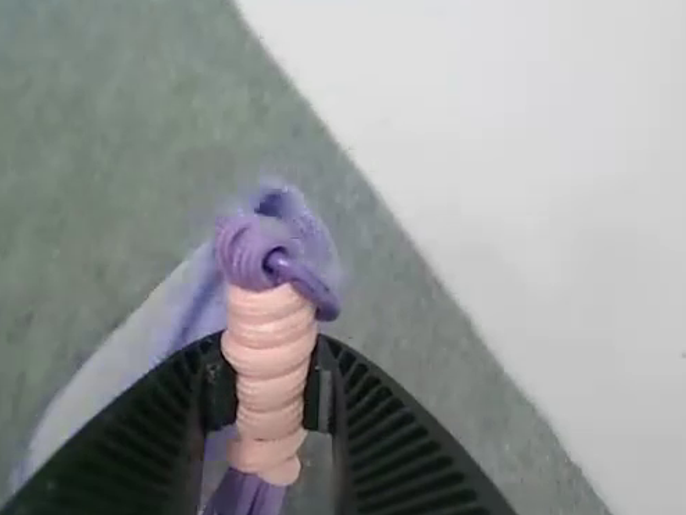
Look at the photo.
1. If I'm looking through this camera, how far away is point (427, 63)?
388 mm
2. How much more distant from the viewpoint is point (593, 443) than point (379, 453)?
371 mm
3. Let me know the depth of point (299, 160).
459 mm
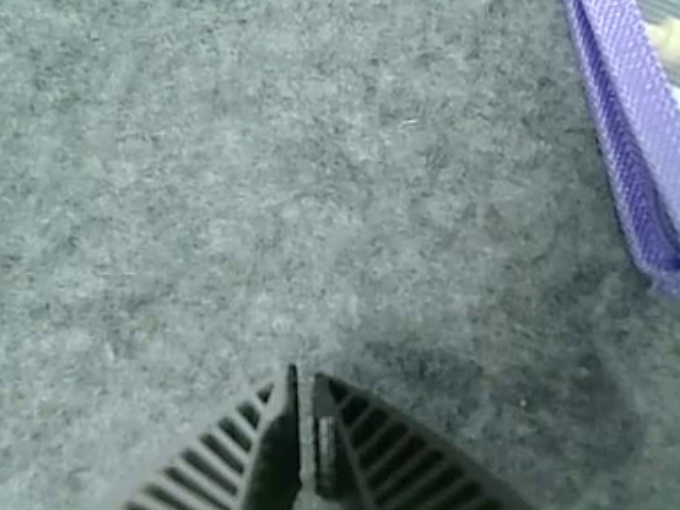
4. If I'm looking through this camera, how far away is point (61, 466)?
146 mm
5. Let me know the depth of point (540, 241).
156 mm
